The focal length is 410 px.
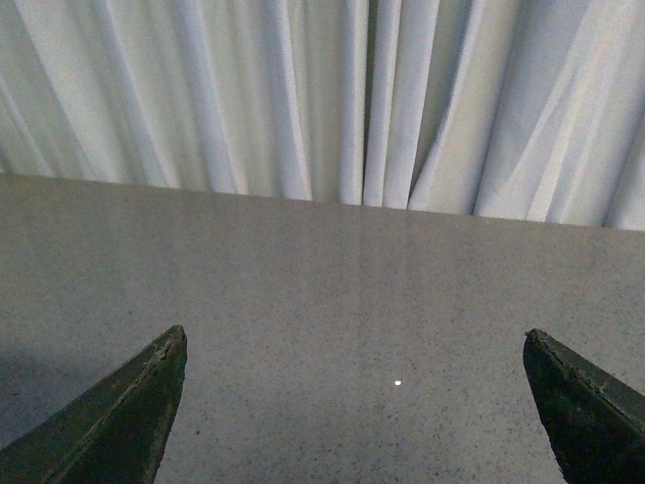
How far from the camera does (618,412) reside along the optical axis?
0.070 m

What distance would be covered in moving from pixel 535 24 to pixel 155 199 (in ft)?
2.049

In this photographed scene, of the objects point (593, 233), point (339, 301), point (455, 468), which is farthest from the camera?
point (593, 233)

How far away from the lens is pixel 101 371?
0.387 metres

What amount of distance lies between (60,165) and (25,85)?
0.154 m

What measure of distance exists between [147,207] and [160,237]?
0.407 ft

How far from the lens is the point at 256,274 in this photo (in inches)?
20.32

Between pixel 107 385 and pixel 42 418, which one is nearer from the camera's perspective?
pixel 107 385

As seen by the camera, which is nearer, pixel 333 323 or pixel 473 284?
pixel 333 323

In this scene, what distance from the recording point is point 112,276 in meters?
0.521

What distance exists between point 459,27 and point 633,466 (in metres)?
0.531

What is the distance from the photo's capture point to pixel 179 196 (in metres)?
0.727

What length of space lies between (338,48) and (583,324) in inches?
17.94

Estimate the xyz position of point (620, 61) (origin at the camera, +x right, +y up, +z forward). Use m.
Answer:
(0.351, 0.211, 0.477)

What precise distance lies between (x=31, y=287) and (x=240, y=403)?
34.5 cm

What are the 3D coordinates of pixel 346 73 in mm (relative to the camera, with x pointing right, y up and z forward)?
(32, 233, 565)

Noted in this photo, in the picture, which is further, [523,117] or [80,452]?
[523,117]

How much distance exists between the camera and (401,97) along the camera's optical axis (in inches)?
21.78

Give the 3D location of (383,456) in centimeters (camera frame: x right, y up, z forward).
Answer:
(4.7, -16.4, 30.6)

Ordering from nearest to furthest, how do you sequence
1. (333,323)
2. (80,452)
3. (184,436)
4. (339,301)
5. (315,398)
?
(80,452), (184,436), (315,398), (333,323), (339,301)

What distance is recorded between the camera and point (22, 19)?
2.078 ft

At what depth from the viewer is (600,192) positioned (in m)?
0.576

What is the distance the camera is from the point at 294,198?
27.88 inches
